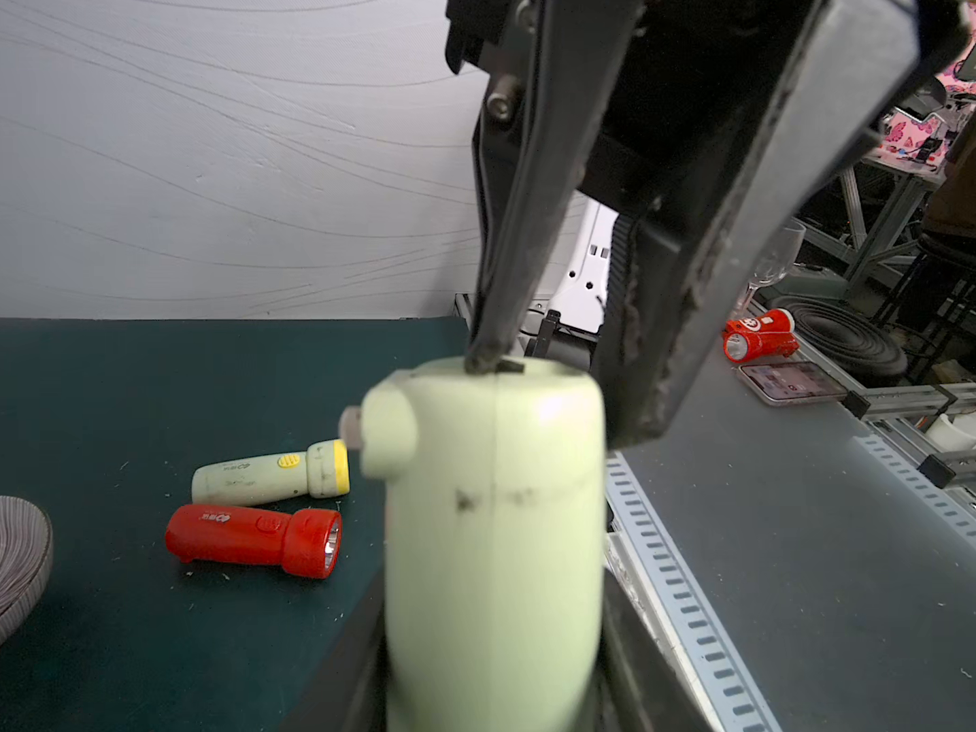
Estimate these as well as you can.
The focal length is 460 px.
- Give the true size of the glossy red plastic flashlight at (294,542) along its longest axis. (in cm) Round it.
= 12
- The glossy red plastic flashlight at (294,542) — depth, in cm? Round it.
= 34
